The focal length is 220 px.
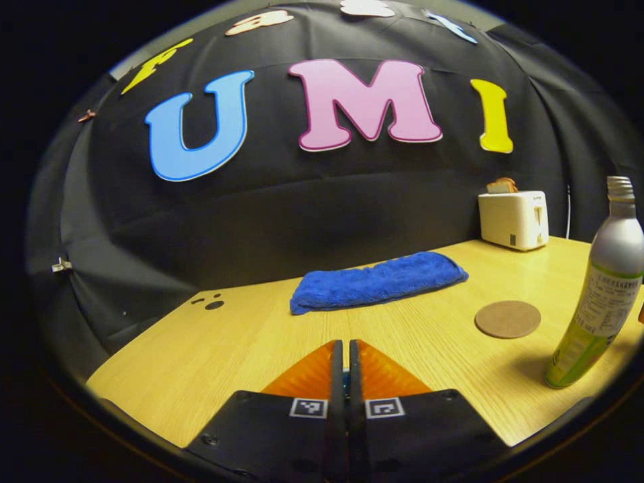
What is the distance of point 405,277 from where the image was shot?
386mm

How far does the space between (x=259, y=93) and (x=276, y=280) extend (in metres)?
0.583

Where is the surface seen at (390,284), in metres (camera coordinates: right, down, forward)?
(0.122, 0.088, 0.373)

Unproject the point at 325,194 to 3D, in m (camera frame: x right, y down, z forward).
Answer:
(0.005, -0.130, 0.524)

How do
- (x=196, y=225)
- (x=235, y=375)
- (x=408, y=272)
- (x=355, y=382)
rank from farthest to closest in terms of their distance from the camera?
(x=196, y=225)
(x=408, y=272)
(x=235, y=375)
(x=355, y=382)

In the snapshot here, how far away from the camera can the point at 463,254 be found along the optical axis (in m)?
0.511

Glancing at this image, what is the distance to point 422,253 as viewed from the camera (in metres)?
0.498

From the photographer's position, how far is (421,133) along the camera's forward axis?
18.81 inches

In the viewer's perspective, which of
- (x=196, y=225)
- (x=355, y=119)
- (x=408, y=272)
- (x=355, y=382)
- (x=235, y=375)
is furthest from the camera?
(x=196, y=225)

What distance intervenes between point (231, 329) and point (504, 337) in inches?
16.95

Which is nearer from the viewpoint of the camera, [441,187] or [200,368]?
[200,368]

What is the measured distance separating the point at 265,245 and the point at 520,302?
570mm

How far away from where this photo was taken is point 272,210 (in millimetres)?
528

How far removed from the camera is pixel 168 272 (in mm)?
554

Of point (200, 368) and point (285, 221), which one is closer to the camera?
point (200, 368)

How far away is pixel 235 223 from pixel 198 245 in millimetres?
141

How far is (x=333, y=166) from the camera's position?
1.646 ft

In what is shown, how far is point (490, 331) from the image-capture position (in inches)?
7.00

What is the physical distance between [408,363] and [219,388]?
224mm

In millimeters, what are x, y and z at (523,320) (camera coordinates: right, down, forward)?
(249, 114, 164)

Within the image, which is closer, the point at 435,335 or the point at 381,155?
the point at 435,335

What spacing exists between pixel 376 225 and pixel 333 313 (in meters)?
0.302

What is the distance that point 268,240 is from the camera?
555mm
